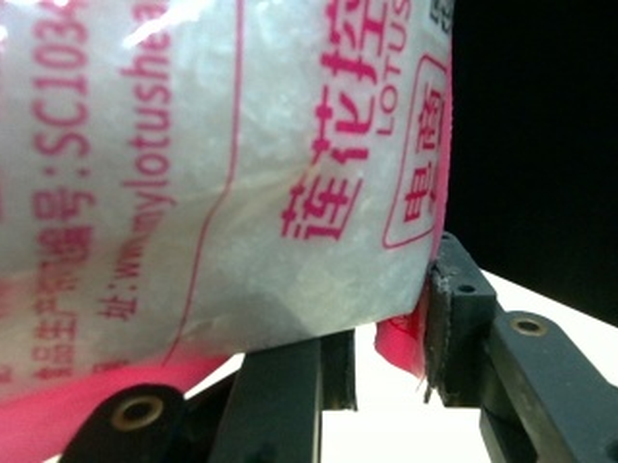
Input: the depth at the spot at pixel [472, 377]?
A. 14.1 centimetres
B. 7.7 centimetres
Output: B
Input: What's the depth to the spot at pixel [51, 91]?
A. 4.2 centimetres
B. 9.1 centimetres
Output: A
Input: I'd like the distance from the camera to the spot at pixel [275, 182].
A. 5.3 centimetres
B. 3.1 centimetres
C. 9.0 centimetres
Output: A
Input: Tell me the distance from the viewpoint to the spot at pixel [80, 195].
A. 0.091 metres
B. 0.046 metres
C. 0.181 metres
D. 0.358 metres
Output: B
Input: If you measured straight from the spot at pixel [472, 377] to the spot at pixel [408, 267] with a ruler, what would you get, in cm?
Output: 2.6 centimetres
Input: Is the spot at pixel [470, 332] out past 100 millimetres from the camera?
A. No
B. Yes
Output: A
